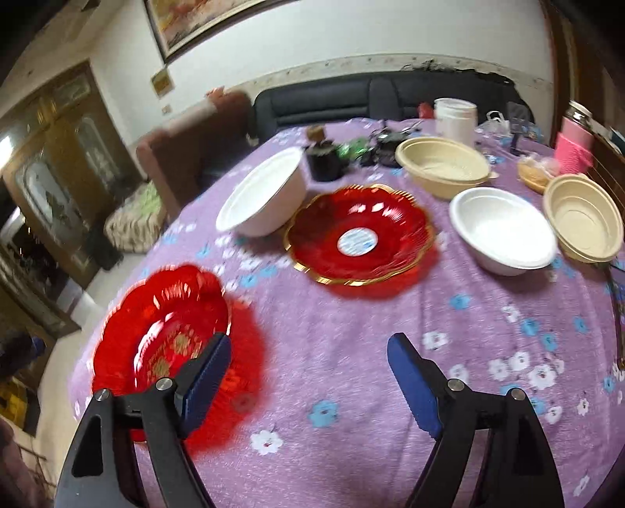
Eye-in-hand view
### Depth to the purple flowered tablecloth at (332, 344), please. Answer in inches. No need to be exact. Answer in JSON.
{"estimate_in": 8}

### is the large red scalloped plate at (164, 332) nearer to camera compared to the white tub at (455, 117)
Answer in JSON.
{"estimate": true}

### Estimate the distance that separates the white tub at (455, 117) and the purple flowered tablecloth at (332, 344). Answer in inches. No need to be exact. Answer in JSON.
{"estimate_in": 17}

### Camera-to-point at (248, 290) range, in inches? No need to be exact. Answer in JSON.
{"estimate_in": 10}

### What distance is there between the smaller red gold-rimmed plate at (361, 234) and the small white bowl at (501, 231), in inches? No need to be exact. Answer in JSON.
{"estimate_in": 7}

### Depth of the small white bowl at (501, 231) from the viewer, in inches? No need to be exact. Answer in JSON.
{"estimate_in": 8}

